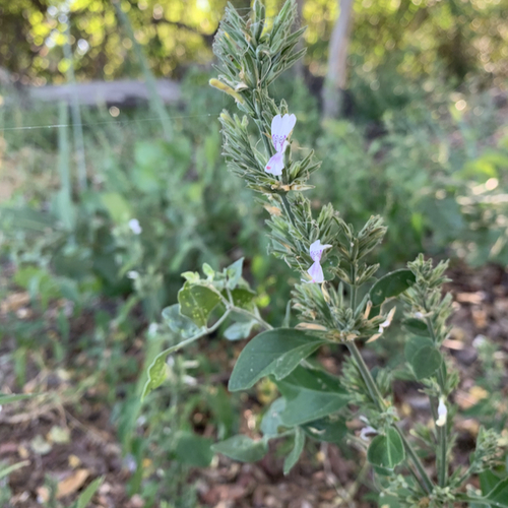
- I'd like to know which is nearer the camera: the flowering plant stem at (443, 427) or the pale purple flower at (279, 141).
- the pale purple flower
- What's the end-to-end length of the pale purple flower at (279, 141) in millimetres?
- approximately 17 mm
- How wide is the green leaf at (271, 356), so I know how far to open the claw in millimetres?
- approximately 15 mm
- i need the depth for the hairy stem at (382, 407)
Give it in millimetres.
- approximately 220 mm
